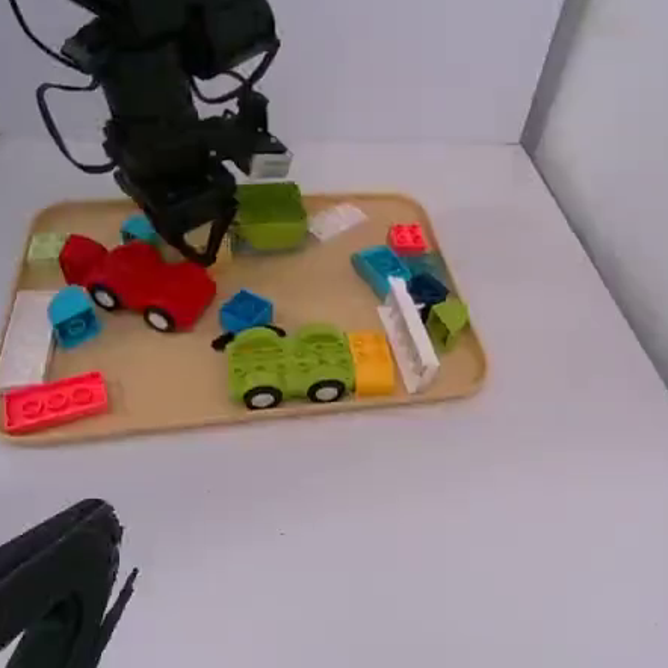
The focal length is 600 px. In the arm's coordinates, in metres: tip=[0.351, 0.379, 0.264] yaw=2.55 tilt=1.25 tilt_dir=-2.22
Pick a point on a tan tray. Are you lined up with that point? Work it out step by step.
Tan tray: pixel (167, 380)
Where the gripper would land, going straight down: below the image
Offset right in the image ≈ -0.139 m
Offset up in the image ≈ 0.248 m
Image right, in the arm's axes = (cos(yaw), sin(yaw)) = (cos(2.55), sin(2.55)) = (-0.830, 0.558)
Image up, in the arm's axes = (-sin(yaw), cos(yaw)) = (-0.558, -0.830)
Move = offset right * image right + offset up * image up = -0.139 * (-0.830, 0.558) + 0.248 * (-0.558, -0.830) = (-0.023, -0.283) m
New position = tip + move = (0.351, 0.379) + (-0.023, -0.283) = (0.328, 0.096) m
Length of the move = sqrt((-0.023)^2 + (-0.283)^2) = 0.284 m
Lined up (within 0.02 m)? 0.284 >= 0.02, so no
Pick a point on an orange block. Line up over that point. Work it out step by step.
Orange block: pixel (369, 343)
Where the gripper would land, going straight down: below the image
Offset right in the image ≈ 0.015 m
Offset up in the image ≈ 0.290 m
Image right, in the arm's axes = (cos(yaw), sin(yaw)) = (cos(2.55), sin(2.55)) = (-0.830, 0.558)
Image up, in the arm's axes = (-sin(yaw), cos(yaw)) = (-0.558, -0.830)
Move = offset right * image right + offset up * image up = 0.015 * (-0.830, 0.558) + 0.290 * (-0.558, -0.830) = (-0.174, -0.232) m
New position = tip + move = (0.351, 0.379) + (-0.174, -0.232) = (0.177, 0.147) m
Length of the move = sqrt((-0.174)^2 + (-0.232)^2) = 0.290 m
Lined up already (within 0.02 m)? 0.290 >= 0.02, so no
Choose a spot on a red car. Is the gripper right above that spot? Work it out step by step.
Red car: pixel (130, 278)
Where the gripper would land, going straight down: below the image
Offset right in the image ≈ -0.182 m
Offset up in the image ≈ 0.317 m
Image right, in the arm's axes = (cos(yaw), sin(yaw)) = (cos(2.55), sin(2.55)) = (-0.830, 0.558)
Image up, in the arm's axes = (-sin(yaw), cos(yaw)) = (-0.558, -0.830)
Move = offset right * image right + offset up * image up = -0.182 * (-0.830, 0.558) + 0.317 * (-0.558, -0.830) = (-0.026, -0.365) m
New position = tip + move = (0.351, 0.379) + (-0.026, -0.365) = (0.325, 0.014) m
Length of the move = sqrt((-0.026)^2 + (-0.365)^2) = 0.366 m
Lined up (within 0.02 m)? 0.366 >= 0.02, so no
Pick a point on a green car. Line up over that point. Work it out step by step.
Green car: pixel (309, 364)
Where the gripper would land, going straight down: below the image
Offset right in the image ≈ -0.031 m
Offset up in the image ≈ 0.256 m
Image right, in the arm's axes = (cos(yaw), sin(yaw)) = (cos(2.55), sin(2.55)) = (-0.830, 0.558)
Image up, in the arm's axes = (-sin(yaw), cos(yaw)) = (-0.558, -0.830)
Move = offset right * image right + offset up * image up = -0.031 * (-0.830, 0.558) + 0.256 * (-0.558, -0.830) = (-0.117, -0.230) m
New position = tip + move = (0.351, 0.379) + (-0.117, -0.230) = (0.234, 0.149) m
Length of the move = sqrt((-0.117)^2 + (-0.230)^2) = 0.258 m
Lined up already (within 0.02 m)? 0.258 >= 0.02, so no
